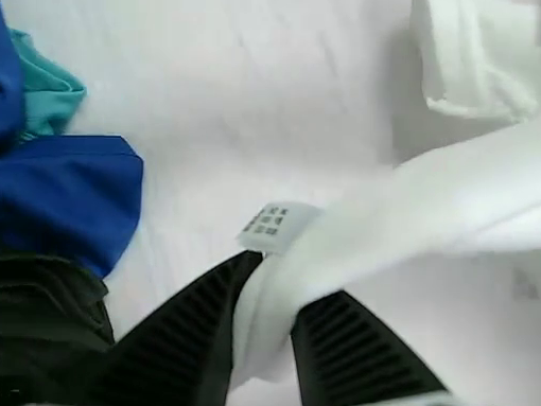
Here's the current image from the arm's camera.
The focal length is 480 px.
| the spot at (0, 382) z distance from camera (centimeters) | 23.7 |
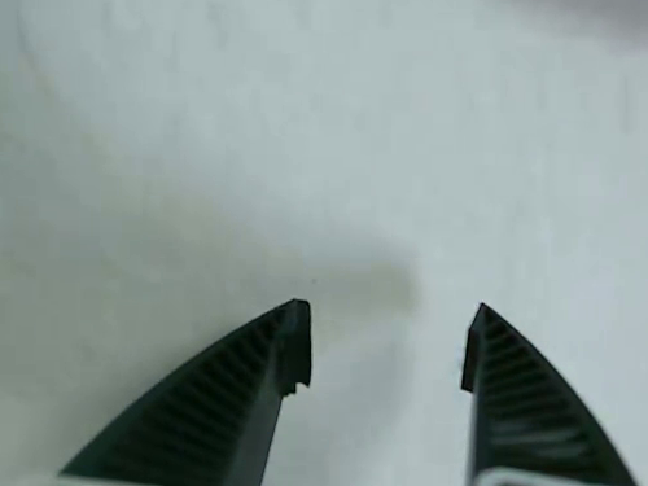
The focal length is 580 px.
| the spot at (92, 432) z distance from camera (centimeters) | 13.7 |
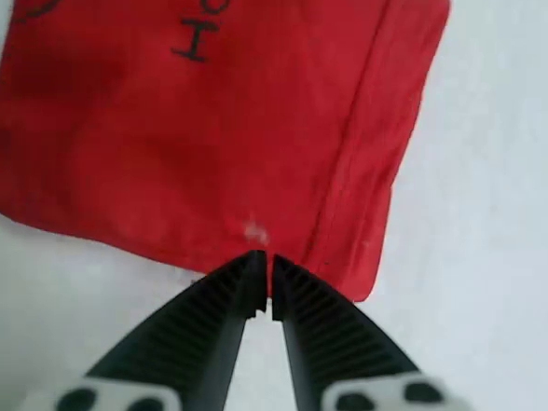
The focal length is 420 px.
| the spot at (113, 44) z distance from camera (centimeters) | 17.9 |
